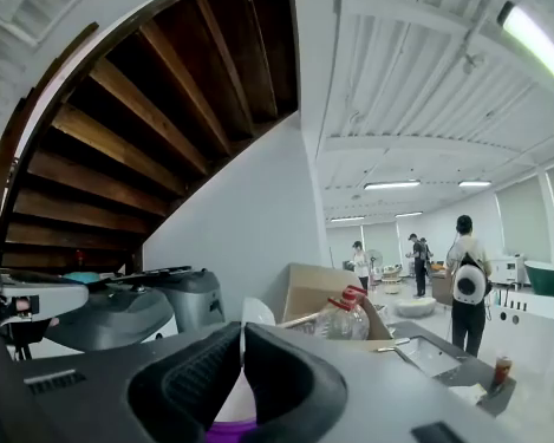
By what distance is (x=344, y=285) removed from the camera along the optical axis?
126.5cm

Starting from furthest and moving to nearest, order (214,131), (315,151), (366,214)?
(366,214) → (315,151) → (214,131)

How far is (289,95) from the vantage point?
1.435m

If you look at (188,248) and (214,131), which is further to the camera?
(188,248)

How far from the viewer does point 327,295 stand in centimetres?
119.5

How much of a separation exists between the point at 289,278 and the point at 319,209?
68.9 centimetres

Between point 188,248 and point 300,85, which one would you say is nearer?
point 300,85

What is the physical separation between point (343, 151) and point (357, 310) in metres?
2.039

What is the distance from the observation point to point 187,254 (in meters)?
1.446

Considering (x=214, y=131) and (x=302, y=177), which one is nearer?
(x=214, y=131)

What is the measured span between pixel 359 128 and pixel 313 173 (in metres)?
1.023

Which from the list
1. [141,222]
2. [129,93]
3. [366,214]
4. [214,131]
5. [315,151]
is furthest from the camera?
[366,214]

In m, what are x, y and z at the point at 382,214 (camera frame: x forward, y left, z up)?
(4.533, -2.794, 0.216)

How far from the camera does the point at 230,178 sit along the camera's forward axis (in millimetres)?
1519

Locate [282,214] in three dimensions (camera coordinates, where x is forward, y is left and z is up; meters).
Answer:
(1.489, -0.050, 0.059)

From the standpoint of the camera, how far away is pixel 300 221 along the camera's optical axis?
4.880 ft

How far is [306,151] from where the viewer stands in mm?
1582

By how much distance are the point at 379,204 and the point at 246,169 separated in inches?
163.20

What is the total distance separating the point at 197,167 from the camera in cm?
130.8

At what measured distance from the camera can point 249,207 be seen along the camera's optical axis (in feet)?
4.894

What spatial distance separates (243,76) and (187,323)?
1.616 metres

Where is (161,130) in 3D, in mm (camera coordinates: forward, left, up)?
(857, 655, 554)

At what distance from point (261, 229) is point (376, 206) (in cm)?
410.2
